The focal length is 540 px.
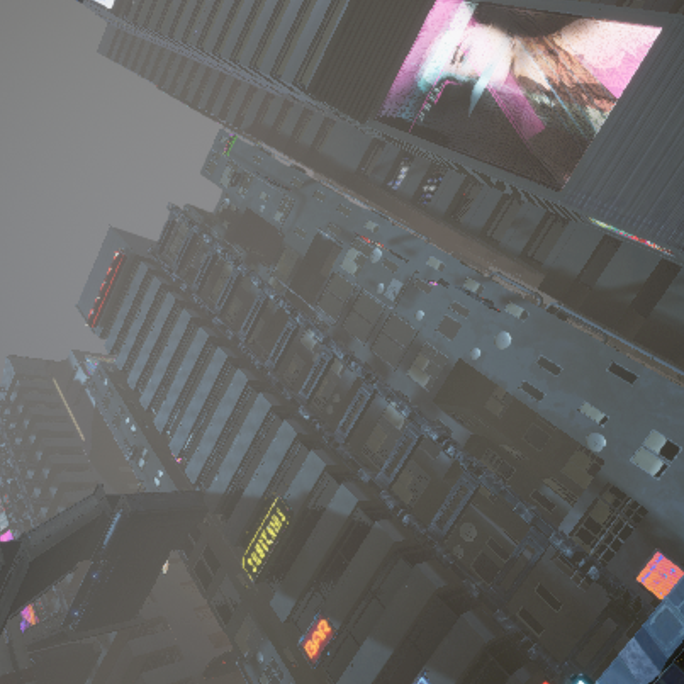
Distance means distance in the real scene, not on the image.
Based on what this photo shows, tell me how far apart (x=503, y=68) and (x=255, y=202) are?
24.2m

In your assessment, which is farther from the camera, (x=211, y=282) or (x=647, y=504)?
(x=211, y=282)

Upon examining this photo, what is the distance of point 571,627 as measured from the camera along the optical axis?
24.3 meters

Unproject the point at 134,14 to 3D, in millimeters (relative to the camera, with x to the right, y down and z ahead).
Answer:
(-20922, -33123, 54972)

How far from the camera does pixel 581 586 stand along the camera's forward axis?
2455 centimetres

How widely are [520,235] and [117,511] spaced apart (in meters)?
30.1

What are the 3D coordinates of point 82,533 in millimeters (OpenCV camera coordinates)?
(-15629, 11527, 32834)

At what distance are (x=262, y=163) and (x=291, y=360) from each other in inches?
679

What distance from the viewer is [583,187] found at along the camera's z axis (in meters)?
25.6

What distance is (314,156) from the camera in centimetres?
4414

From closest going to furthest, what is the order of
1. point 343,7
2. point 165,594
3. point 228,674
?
point 343,7
point 228,674
point 165,594

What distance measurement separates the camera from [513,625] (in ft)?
78.7

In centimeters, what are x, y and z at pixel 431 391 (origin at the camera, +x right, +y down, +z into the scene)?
(511, 278, 3084)

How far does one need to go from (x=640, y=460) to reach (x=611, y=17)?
68.6 ft

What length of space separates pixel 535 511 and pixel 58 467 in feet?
173

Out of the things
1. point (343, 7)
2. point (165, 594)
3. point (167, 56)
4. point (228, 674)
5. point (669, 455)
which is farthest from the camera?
point (167, 56)

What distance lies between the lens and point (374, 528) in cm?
2830

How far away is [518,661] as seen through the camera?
2445 cm

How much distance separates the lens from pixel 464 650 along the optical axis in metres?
24.2

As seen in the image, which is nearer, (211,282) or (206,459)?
(206,459)

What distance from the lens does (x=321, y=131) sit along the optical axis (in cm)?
4329

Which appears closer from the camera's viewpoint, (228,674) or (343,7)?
(343,7)

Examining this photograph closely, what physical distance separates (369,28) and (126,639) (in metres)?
51.0
